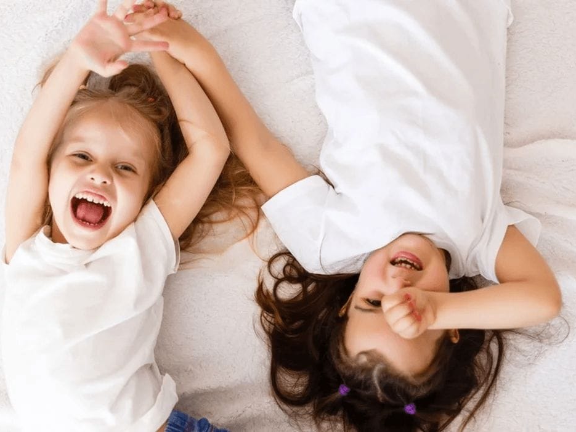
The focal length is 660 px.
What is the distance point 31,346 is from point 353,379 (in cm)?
53

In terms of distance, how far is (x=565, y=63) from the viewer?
1.29 metres

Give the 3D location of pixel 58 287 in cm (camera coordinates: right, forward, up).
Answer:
(-39, 109, -12)

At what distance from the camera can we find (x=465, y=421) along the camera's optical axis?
1223 mm

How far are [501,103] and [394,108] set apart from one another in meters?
0.22

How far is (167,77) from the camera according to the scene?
1.16m

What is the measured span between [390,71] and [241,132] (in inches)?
11.1

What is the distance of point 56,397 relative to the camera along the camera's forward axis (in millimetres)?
1062

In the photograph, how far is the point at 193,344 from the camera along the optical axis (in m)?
1.27

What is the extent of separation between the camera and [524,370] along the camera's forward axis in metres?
1.25

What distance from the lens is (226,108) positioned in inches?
47.2

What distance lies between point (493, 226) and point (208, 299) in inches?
21.2

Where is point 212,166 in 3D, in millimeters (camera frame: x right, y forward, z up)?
(-131, 1151, 87)

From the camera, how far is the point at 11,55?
126cm

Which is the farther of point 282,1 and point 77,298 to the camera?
point 282,1

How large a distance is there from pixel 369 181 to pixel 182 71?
0.38m

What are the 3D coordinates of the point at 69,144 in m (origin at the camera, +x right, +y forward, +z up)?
(-0.37, 1.10, 0.12)

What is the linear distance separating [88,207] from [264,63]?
44 centimetres

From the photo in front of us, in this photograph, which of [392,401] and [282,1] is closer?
[392,401]

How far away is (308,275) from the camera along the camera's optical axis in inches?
50.0
